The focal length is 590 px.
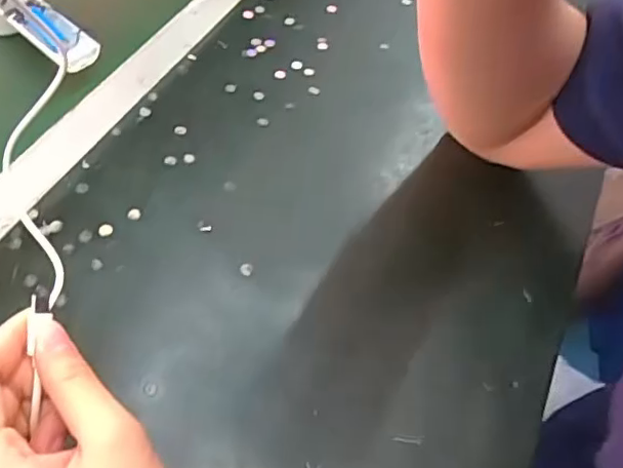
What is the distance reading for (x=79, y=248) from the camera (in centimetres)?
34.1

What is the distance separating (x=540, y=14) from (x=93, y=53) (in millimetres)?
304

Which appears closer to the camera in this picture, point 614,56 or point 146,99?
point 614,56

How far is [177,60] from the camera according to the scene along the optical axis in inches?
17.74

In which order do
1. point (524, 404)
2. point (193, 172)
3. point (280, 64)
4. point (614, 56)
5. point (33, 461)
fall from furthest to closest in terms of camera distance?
point (280, 64)
point (193, 172)
point (524, 404)
point (614, 56)
point (33, 461)

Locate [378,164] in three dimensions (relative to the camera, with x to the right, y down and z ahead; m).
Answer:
(0.043, -0.049, 0.418)

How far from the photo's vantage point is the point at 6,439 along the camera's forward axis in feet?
0.615

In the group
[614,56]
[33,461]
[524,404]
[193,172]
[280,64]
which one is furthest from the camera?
[280,64]

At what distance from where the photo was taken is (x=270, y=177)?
1.296 ft

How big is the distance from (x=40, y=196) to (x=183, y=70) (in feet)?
0.495

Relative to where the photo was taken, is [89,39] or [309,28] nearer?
[89,39]

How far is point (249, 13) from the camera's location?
484 mm

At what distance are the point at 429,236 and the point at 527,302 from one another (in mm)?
75

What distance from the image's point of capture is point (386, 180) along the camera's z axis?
413 millimetres

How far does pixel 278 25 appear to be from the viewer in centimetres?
48.4

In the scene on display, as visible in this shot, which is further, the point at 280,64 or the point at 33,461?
the point at 280,64

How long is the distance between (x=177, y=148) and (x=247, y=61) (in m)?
0.108

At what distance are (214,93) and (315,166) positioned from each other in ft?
0.321

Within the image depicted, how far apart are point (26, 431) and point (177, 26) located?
1.148ft

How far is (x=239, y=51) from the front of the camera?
45.7cm

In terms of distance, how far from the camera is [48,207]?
1.140 ft

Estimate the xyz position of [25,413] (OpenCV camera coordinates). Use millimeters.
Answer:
(-115, 71, 225)

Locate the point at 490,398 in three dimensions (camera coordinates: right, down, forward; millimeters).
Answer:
(87, 82, 332)
